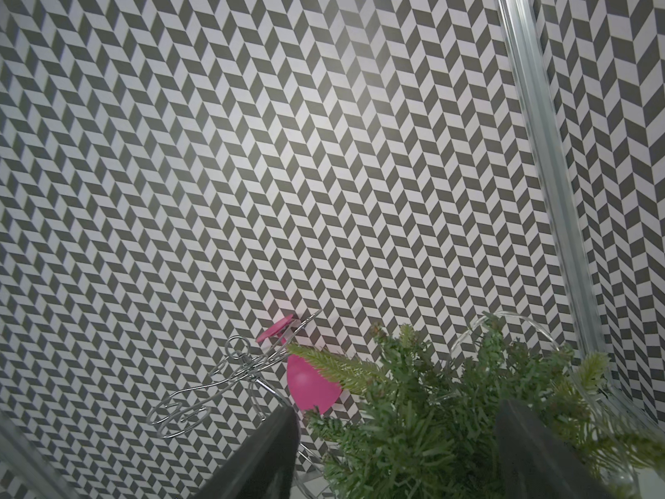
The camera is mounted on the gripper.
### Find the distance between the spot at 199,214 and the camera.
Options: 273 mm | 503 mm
503 mm

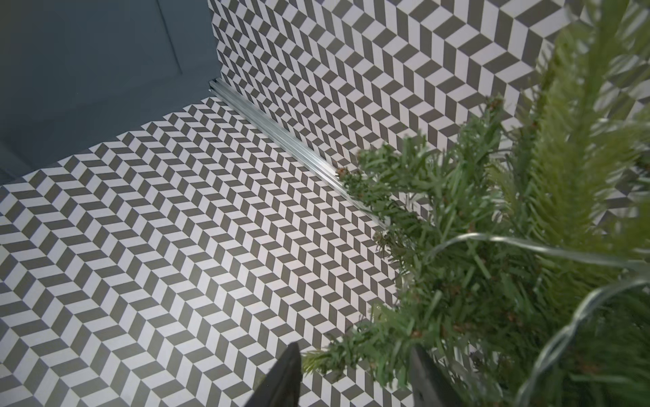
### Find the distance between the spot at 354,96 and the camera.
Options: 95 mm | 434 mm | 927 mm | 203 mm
434 mm

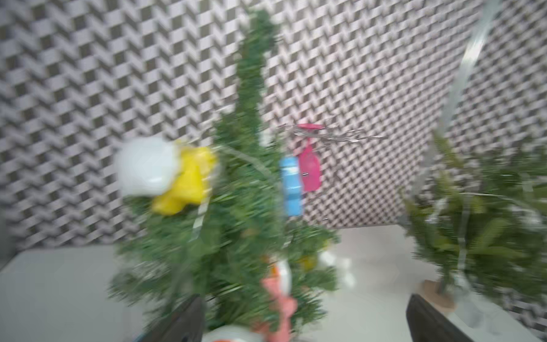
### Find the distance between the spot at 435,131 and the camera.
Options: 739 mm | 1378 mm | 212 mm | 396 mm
739 mm

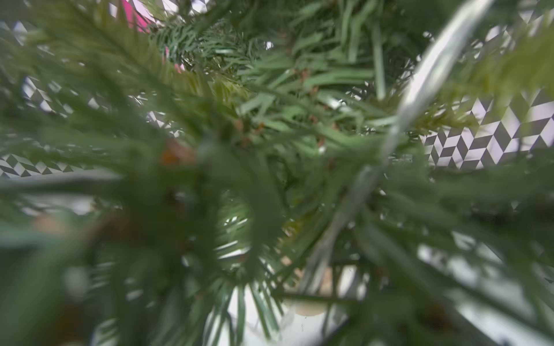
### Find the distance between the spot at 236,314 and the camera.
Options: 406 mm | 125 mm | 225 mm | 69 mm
69 mm

